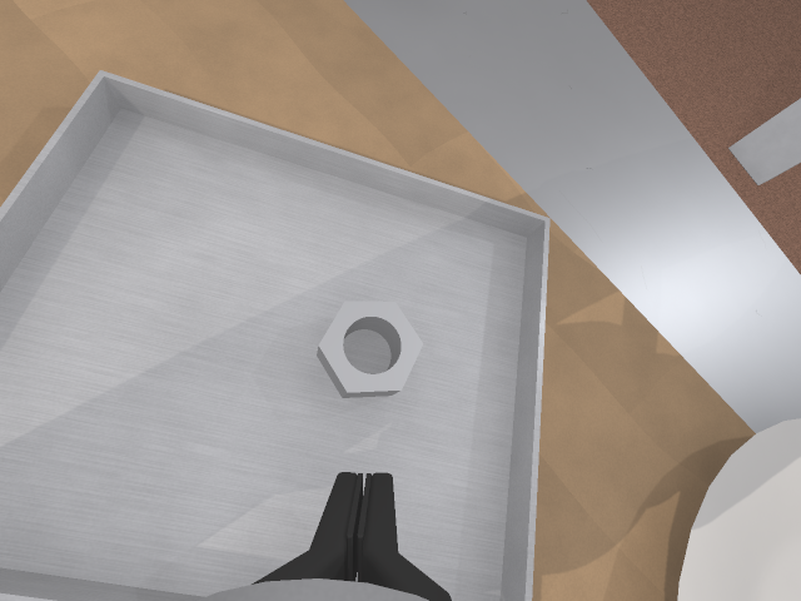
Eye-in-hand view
How much should the claw move across and up or down to aim at the nut at (388, 329)?
=> Adjust 6 mm to the right and 45 mm up.
In the image from the wrist camera, what shift lines the gripper up on the tray at (218, 369)?
=> It needs 53 mm to the left and 33 mm up.
Give me the in-plane correction for aiming the gripper at the point at (244, 430).
=> Roughly 42 mm to the left and 14 mm up.
Give me the in-plane correction for aiming the gripper at the point at (774, 269).
=> 233 mm to the right and 59 mm up should do it.
The point at (287, 507) — left of the gripper or not? (yes/no)
=> yes
How far must the jaws travel forward to reach the level of the nut at (388, 329)?
=> I'd say 35 mm.
How much approach distance remains between the fingertips and the tray at (218, 369)?
=> Around 24 mm forward.
